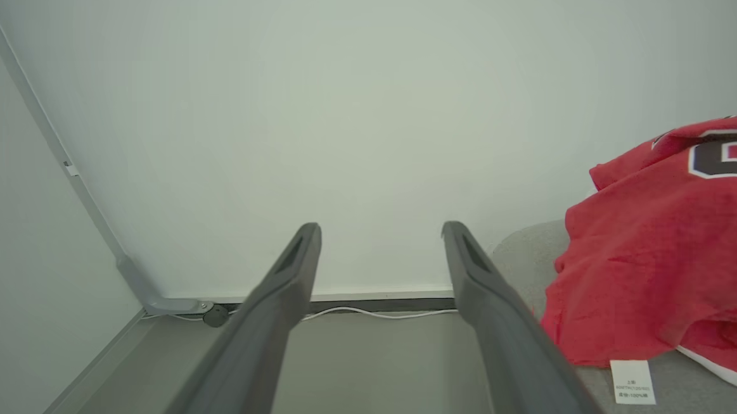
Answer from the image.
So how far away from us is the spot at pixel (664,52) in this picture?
About 43.8 centimeters.
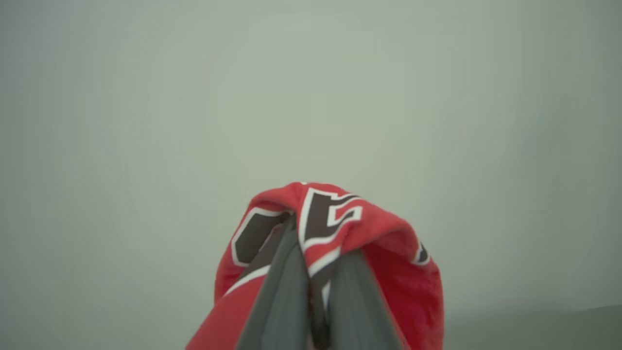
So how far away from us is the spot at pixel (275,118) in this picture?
About 47.9 centimeters.
